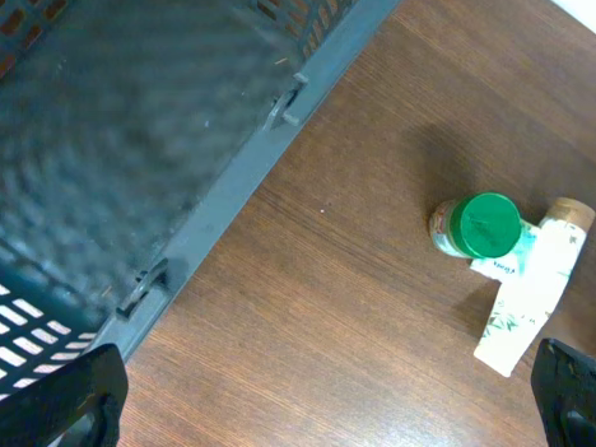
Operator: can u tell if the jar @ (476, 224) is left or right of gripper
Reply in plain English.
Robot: Right for the jar @ (476, 224).
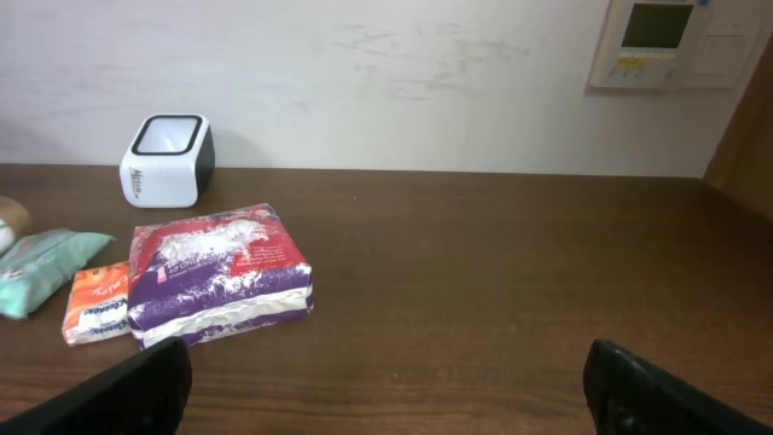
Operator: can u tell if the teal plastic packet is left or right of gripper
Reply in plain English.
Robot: Left for the teal plastic packet.
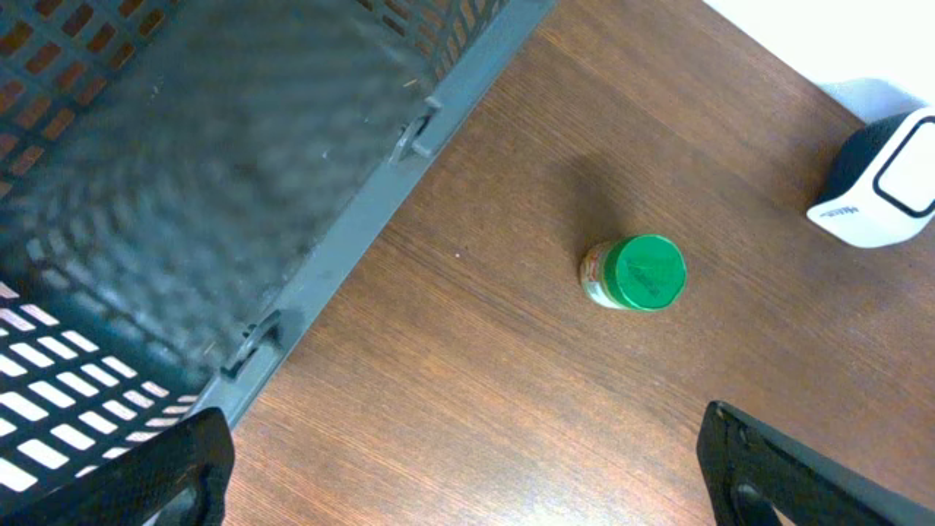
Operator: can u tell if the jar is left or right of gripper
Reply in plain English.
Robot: Right for the jar.
